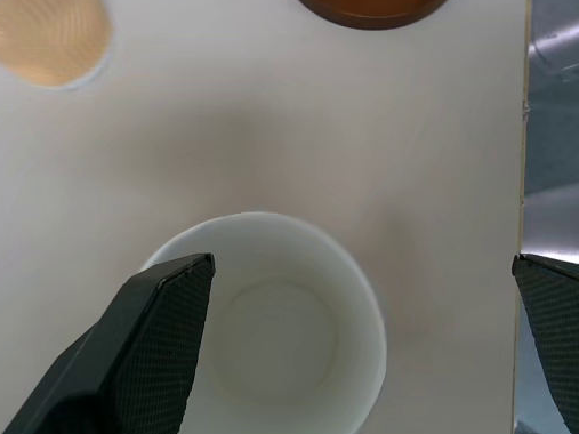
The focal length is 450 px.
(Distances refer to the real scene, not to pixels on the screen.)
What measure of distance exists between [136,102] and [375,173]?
13.1 cm

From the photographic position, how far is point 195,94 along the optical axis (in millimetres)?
241

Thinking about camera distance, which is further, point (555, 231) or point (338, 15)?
point (555, 231)

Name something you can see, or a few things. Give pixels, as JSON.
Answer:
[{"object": "cup", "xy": [268, 347]}]

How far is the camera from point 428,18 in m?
0.243

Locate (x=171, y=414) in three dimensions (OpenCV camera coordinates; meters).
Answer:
(-0.020, 0.034, 0.077)

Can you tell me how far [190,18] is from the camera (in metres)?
0.250

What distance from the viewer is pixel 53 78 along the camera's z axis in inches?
9.16

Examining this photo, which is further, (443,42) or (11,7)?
(443,42)

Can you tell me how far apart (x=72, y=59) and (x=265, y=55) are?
9.5 cm

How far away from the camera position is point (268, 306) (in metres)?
0.202

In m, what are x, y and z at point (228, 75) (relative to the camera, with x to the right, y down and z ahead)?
(-0.032, -0.074, 0.242)

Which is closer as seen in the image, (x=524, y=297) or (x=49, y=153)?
(x=524, y=297)

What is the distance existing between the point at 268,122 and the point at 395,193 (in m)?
0.074

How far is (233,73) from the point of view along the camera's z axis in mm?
242

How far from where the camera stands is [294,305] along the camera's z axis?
202mm

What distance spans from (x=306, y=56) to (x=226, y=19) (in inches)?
1.92

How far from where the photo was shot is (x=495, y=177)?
0.226 metres
